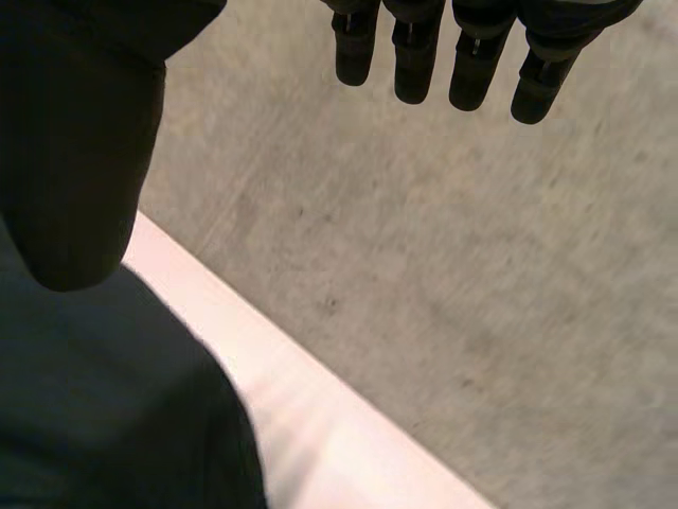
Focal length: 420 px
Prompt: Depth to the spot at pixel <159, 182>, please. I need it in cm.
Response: Depth: 63.8 cm.

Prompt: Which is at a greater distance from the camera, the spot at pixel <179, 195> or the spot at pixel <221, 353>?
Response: The spot at pixel <179, 195> is the farther one.

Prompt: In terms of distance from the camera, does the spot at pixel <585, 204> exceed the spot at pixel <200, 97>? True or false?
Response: False

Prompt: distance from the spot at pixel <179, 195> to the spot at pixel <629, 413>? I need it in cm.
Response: About 66.3 cm, straight-line.

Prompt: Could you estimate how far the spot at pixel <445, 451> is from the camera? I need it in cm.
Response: Roughly 54.8 cm.

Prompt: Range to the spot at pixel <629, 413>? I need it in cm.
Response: Roughly 49.1 cm from the viewpoint.

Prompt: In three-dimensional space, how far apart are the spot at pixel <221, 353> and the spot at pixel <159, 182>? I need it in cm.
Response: Best guess: 32.4 cm.

